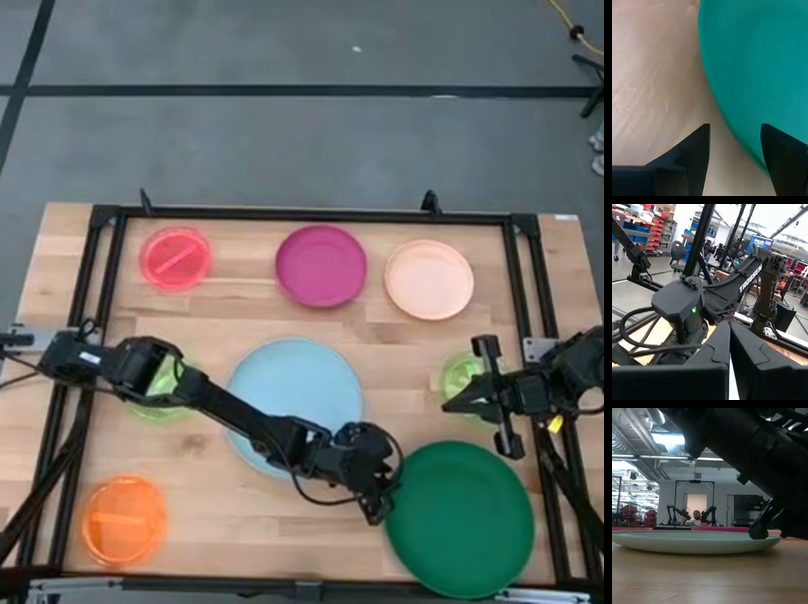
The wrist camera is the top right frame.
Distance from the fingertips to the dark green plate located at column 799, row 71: 10.6 centimeters.
